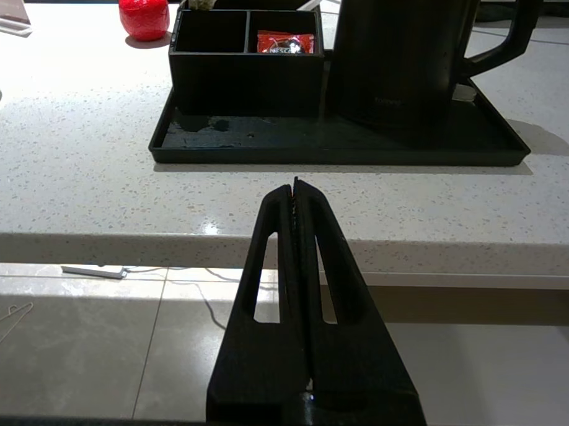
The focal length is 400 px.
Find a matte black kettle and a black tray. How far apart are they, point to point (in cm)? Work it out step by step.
Matte black kettle: at (400, 64), depth ~ 37.6 cm
Black tray: at (202, 140), depth ~ 39.9 cm
Difference in the image plane ~ 20.2 cm
Depth difference = 39.9 - 37.6 = 2.3 cm
Total distance = sqrt(difference in the image plane**2 + depth difference**2) = sqrt(20.2**2 + 2.3**2) = 20.3 cm
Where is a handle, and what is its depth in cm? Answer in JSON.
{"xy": [497, 56], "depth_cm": 39.3}
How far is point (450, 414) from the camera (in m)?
0.633
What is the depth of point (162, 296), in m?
1.341
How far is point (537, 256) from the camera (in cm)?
31.3
